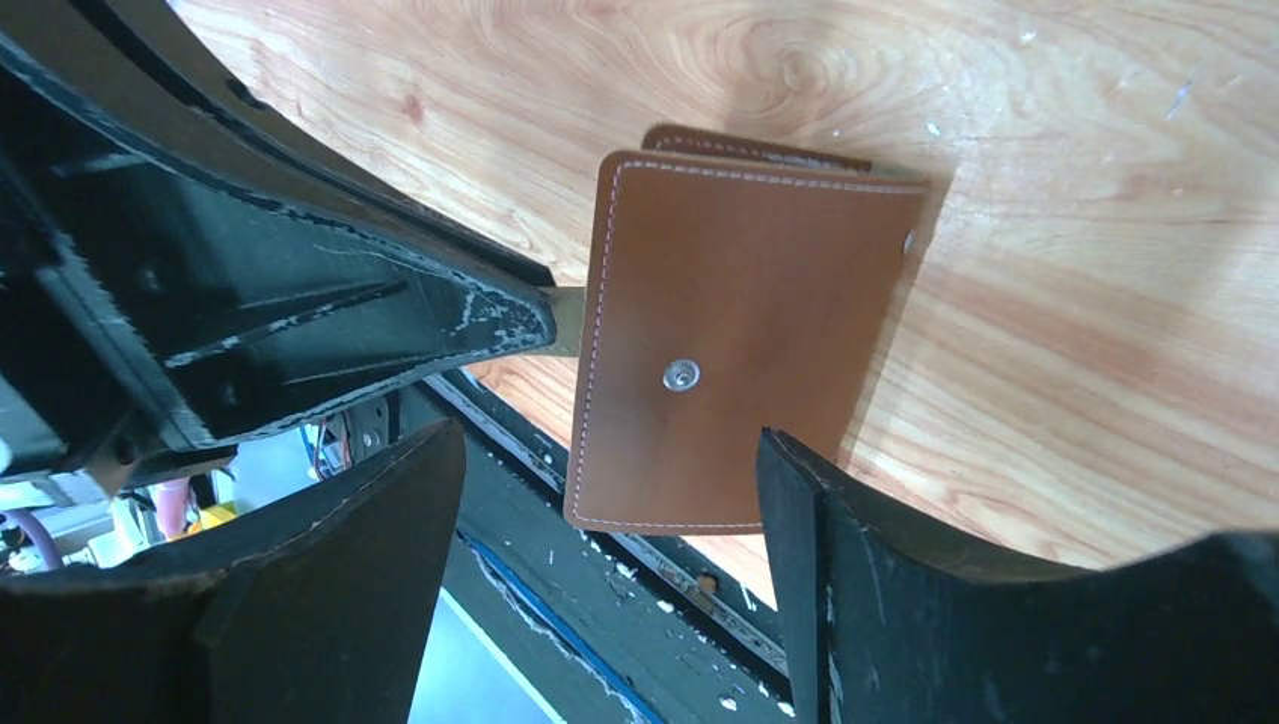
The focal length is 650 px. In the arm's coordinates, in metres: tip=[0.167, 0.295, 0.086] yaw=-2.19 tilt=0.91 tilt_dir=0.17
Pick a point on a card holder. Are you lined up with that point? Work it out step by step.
Card holder: pixel (741, 362)
Spot straight below the gripper: (662, 414)
Gap right in the picture ≈ 0.013 m
Gap up in the picture ≈ 0.011 m
Picture right, in the arm's axes = (cos(yaw), sin(yaw)) = (cos(-2.19), sin(-2.19)) = (-0.580, -0.814)
Picture up, in the arm's axes = (-sin(yaw), cos(yaw)) = (0.814, -0.580)
Move = gap right × picture right + gap up × picture up = 0.013 × (-0.580, -0.814) + 0.011 × (0.814, -0.580) = (0.001, -0.017) m
Target = tip + move = (0.167, 0.295) + (0.001, -0.017) = (0.168, 0.278) m
Distance to move = √(0.001² + (-0.017)²) = 0.017 m
Lined up (within 0.02 m)? 0.017 < 0.02, so yes
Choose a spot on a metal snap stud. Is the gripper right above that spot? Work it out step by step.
Metal snap stud: pixel (682, 371)
Spot straight below the gripper: (662, 414)
Gap right in the picture ≈ 0.003 m
Gap up in the picture ≈ 0.011 m
Picture right, in the arm's axes = (cos(yaw), sin(yaw)) = (cos(-2.19), sin(-2.19)) = (-0.580, -0.814)
Picture up, in the arm's axes = (-sin(yaw), cos(yaw)) = (0.814, -0.580)
Move = gap right × picture right + gap up × picture up = 0.003 × (-0.580, -0.814) + 0.011 × (0.814, -0.580) = (0.007, -0.009) m
Target = tip + move = (0.167, 0.295) + (0.007, -0.009) = (0.174, 0.286) m
Distance to move = √(0.007² + (-0.009)²) = 0.011 m
Lined up (within 0.02 m)? 0.011 < 0.02, so yes
